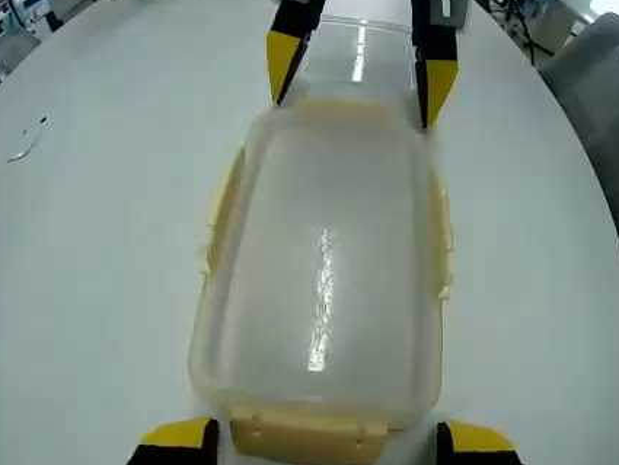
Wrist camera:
Am I right that pixel (578, 153) is closer to the camera than pixel (101, 270), or not? No.
closer to camera: pixel (449, 305) or pixel (278, 69)? pixel (449, 305)
How far does pixel (92, 261) sit from pixel (466, 200)? Measure in centimeters. Number only. 23.0
What's farther from the viewpoint: pixel (485, 114) or pixel (92, 261)? pixel (485, 114)
Camera-to-pixel (466, 200) range? Measure in centimeters. Number only. 16.9
Can you measure pixel (485, 114) to pixel (449, 305)? Measure in centimeters. Number only. 17.6
